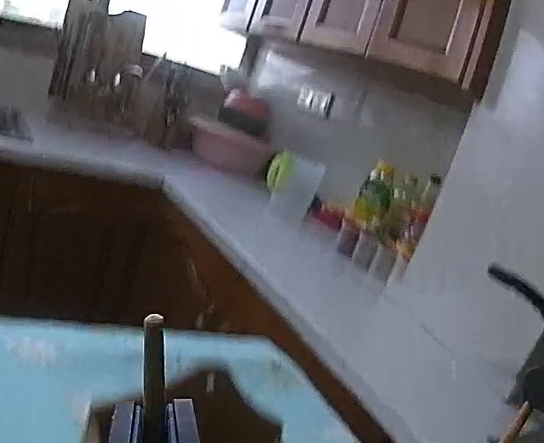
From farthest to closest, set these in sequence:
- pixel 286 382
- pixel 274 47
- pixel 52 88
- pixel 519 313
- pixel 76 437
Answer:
pixel 274 47 > pixel 52 88 > pixel 519 313 > pixel 286 382 > pixel 76 437

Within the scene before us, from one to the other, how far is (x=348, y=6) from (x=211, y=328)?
0.862 meters

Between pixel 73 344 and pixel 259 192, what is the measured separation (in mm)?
1057

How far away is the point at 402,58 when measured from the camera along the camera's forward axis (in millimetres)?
1084

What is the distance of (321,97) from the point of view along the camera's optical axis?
1.745 m

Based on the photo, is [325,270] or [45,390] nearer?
[45,390]

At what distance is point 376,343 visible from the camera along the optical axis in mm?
817

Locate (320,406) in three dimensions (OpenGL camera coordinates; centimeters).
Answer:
(7.2, -24.3, -67.2)

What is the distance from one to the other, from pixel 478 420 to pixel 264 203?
901 mm

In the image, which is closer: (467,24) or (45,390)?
(45,390)

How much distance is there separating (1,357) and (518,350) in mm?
795

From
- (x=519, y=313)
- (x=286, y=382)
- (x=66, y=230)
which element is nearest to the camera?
(x=286, y=382)

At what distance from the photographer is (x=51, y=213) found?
1.203 m

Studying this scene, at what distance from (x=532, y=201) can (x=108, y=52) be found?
1229 millimetres

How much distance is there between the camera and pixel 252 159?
66.62 inches

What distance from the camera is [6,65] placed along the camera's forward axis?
148.4 cm

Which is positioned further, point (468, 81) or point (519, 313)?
point (468, 81)

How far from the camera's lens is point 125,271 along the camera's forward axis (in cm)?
136.7

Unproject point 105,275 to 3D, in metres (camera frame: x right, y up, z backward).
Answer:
(-0.443, -0.142, -1.342)

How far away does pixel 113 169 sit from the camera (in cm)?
125.5

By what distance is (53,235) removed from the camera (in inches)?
48.34

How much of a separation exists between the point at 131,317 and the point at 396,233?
728 millimetres

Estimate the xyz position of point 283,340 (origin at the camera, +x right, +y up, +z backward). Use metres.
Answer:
(0.021, -0.190, -0.833)
